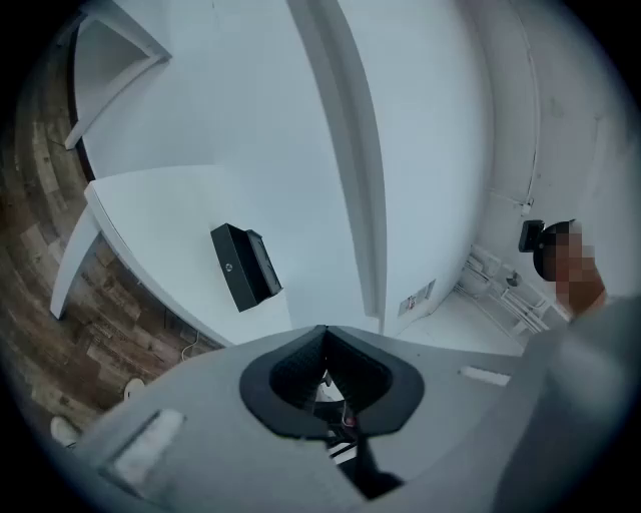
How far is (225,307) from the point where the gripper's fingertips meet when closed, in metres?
0.319

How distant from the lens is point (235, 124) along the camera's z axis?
1.494 feet

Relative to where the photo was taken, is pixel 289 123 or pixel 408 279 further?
pixel 408 279

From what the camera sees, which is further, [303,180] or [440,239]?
[440,239]

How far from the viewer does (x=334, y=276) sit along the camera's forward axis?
3.420 ft

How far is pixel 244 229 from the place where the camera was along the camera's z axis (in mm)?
663

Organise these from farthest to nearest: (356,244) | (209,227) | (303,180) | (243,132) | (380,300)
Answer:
(380,300), (356,244), (303,180), (243,132), (209,227)

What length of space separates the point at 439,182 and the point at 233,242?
3.787ft

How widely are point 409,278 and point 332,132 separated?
116.8 cm

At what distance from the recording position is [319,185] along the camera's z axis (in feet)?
2.372

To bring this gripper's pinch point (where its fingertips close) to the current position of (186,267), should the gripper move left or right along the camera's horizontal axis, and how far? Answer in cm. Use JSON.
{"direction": "left", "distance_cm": 26.8}

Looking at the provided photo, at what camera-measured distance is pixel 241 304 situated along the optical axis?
0.342 m

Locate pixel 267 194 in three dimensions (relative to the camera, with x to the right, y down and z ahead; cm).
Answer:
(-25.4, -28.1, 66.0)

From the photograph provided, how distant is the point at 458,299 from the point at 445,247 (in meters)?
1.503

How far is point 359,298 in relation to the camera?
1.296 metres

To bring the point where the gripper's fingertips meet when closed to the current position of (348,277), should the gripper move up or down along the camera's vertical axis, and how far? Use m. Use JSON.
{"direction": "down", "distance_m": 0.112}

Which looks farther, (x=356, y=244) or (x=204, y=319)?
(x=356, y=244)

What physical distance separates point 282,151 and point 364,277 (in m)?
1.002

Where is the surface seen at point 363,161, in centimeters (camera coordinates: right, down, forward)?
(21.4, -48.8, 70.6)

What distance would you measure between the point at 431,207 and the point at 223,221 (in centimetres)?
114.9

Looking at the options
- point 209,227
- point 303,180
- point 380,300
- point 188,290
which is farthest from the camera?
point 380,300

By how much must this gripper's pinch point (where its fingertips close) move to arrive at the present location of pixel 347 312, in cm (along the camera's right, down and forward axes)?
(22.2, 47.8, 122.5)

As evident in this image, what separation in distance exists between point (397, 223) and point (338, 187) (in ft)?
1.266

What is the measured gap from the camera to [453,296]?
6.487ft

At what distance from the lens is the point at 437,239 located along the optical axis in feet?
3.497

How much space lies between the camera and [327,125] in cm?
58.1

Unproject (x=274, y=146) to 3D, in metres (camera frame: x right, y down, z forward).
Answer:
(-0.206, -0.473, 0.564)
